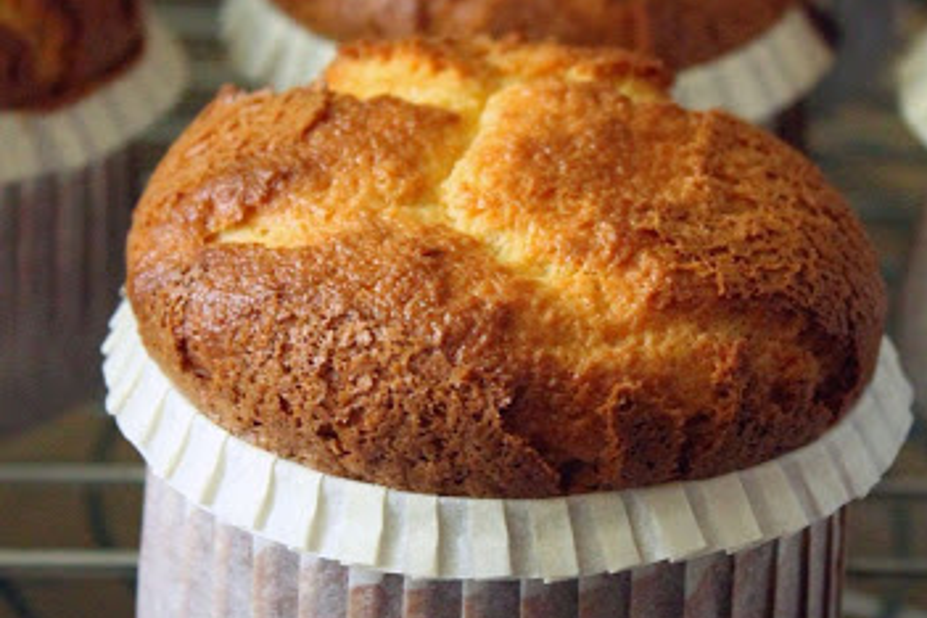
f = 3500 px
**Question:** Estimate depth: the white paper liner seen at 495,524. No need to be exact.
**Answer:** 31 centimeters

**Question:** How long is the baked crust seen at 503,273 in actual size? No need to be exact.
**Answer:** 7 centimeters

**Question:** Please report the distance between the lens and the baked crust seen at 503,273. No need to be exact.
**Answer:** 32 centimeters

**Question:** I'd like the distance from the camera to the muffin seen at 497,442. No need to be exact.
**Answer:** 31 centimeters

